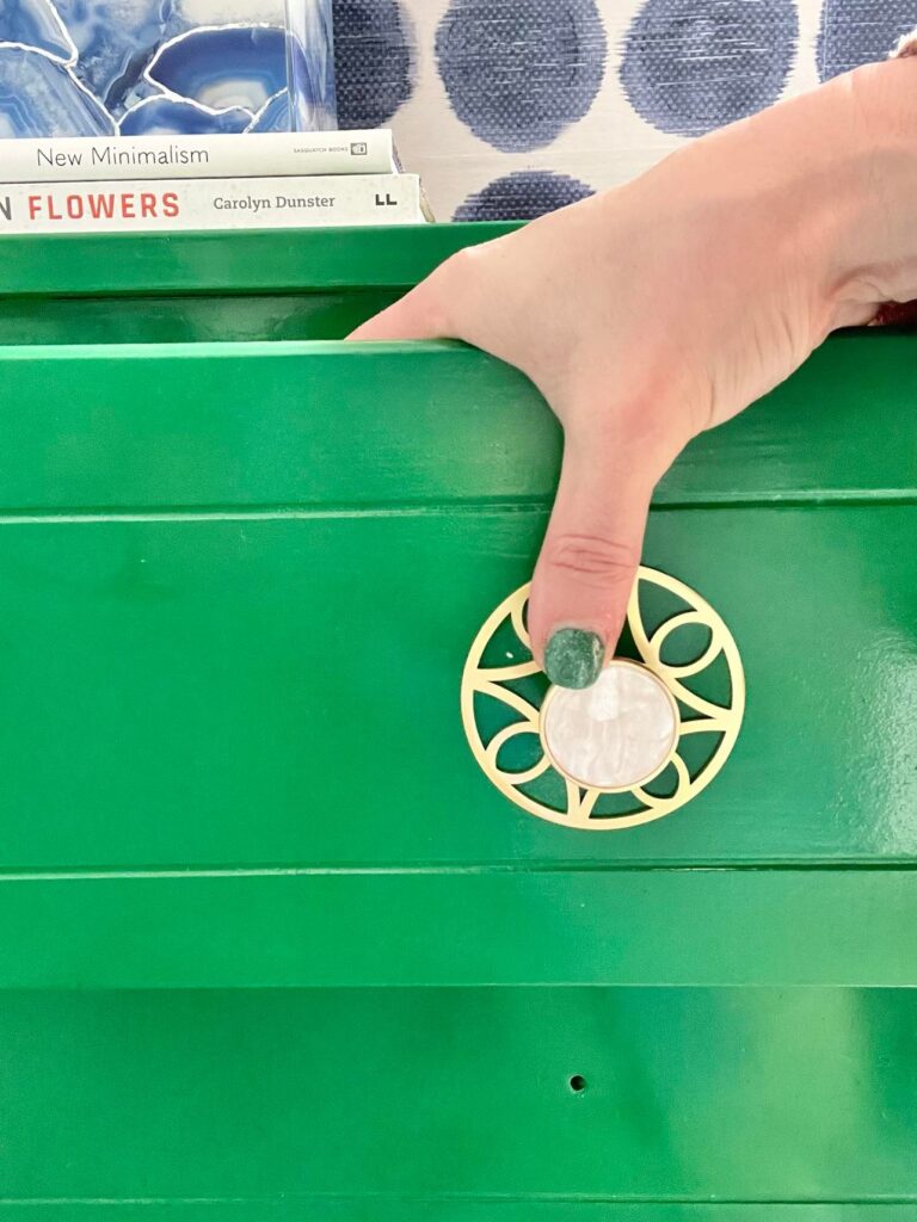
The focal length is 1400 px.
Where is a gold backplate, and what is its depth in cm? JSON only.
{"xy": [650, 653], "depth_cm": 30.2}
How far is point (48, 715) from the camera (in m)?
0.316
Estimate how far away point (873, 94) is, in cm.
27.8
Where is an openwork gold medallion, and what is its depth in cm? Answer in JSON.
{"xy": [658, 724], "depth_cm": 30.1}
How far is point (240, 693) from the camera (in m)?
0.313
